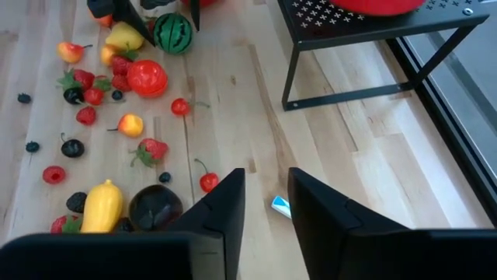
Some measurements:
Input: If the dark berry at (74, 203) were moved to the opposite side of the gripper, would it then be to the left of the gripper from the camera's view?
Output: no
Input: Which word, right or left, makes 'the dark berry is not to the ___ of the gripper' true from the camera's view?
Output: right
